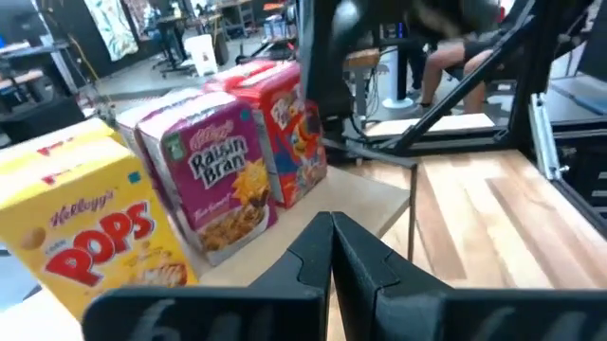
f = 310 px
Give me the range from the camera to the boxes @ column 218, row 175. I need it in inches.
9in
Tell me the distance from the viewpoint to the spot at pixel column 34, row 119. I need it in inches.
108in
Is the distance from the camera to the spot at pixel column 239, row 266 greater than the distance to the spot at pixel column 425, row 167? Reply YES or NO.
NO
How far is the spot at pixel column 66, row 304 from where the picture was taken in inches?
7in
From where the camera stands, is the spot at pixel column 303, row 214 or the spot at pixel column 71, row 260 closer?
the spot at pixel column 71, row 260
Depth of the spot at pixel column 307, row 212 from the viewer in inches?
12in
